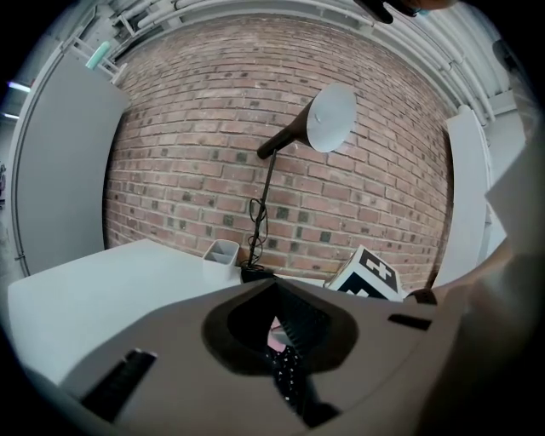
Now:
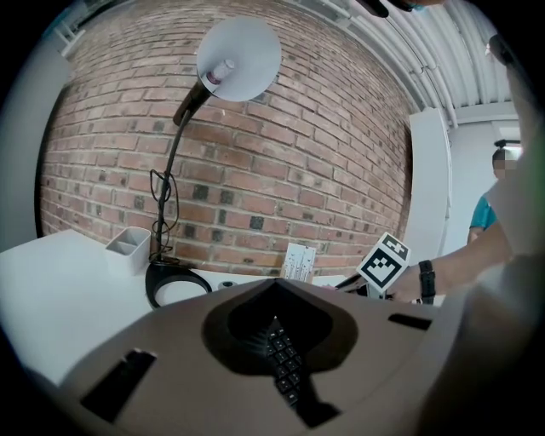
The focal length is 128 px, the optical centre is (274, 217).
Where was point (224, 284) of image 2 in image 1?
hidden
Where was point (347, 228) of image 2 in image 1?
[397, 239]
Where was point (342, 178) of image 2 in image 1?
[392, 195]
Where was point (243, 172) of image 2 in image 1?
[316, 196]
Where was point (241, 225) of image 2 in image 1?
[313, 238]
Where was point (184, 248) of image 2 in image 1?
[266, 257]
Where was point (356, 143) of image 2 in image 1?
[402, 161]
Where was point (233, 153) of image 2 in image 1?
[307, 181]
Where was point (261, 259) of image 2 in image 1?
[327, 266]
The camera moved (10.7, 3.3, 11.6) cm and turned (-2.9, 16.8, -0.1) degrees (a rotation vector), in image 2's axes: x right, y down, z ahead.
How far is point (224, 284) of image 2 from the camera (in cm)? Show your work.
Match in image 1: hidden, so can't triangulate
Depth ~ 31.2 cm
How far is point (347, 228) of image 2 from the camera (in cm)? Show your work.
Match in image 1: (397, 239)
Lens distortion: too large to triangulate
Depth ~ 52.2 cm
